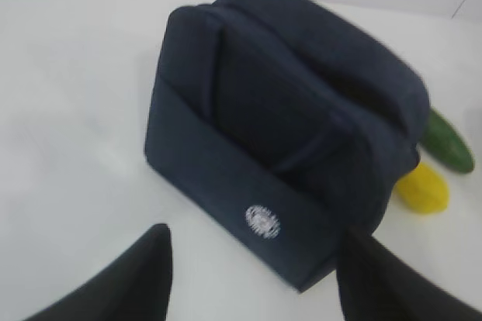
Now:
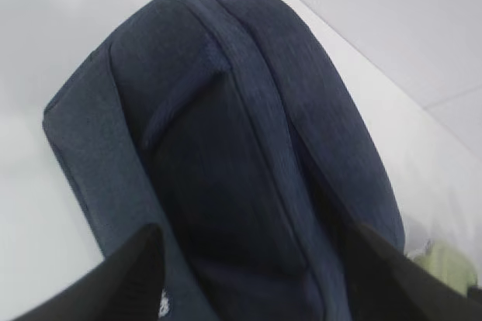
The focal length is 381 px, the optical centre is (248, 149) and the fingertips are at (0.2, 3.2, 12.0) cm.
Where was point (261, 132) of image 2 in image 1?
[261, 48]
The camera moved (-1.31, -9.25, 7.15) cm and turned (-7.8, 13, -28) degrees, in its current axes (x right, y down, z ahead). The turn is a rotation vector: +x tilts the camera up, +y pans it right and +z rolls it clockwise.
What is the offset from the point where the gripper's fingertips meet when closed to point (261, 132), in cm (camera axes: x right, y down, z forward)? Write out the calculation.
Match in image 1: (261, 48)
Lens distortion: small
Without the rotation = (261, 48) rotated by (7.8, -13, 28) degrees = (237, -11)
Shift in y = -11 - 132 = -143 px
Pixels from centre = -11 - 149 = -160 px
Depth = (focal length × move down - pixels from centre × move ahead) / shift = (381 × (-9.25) - (-160) × 7.15) / (-143) = (-3524.25 - (-1144)) / (-143) = -2380.25 / (-143) = 16.6 cm
Right of the camera = (x - centre x) × depth / focal length = (261 - 248) × 16.6 / 381 = 0.6 cm
Down from the camera = (y - centre y) × depth / focal length = (132 - 149) × 16.6 / 381 = -0.7 cm
Offset = (right, down, depth) - fingertips = (0.6, -0.7, 16.6) - (0.2, 3.2, 12.0) = (0.4, -3.9, 4.6) cm
Would closing now pinch that exact spot? no
